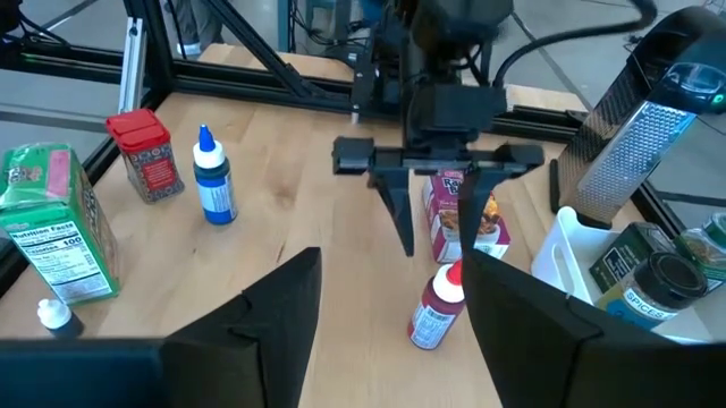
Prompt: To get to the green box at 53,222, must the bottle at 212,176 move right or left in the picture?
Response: Left.

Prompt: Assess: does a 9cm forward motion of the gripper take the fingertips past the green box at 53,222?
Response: No.

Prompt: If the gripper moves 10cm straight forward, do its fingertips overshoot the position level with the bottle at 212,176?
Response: No.

